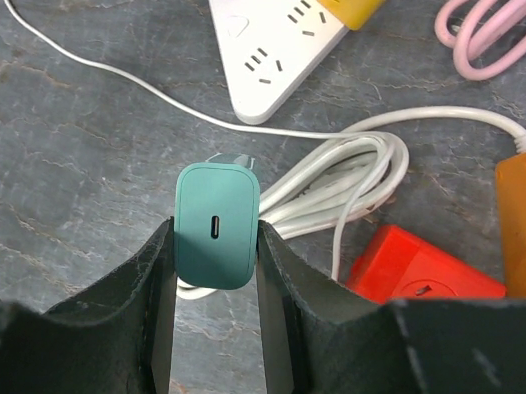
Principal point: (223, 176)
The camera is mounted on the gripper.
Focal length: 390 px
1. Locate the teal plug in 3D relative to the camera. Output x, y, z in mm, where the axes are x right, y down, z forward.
(-2, 5, 128)
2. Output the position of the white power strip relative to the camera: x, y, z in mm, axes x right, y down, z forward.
(34, -94, 256)
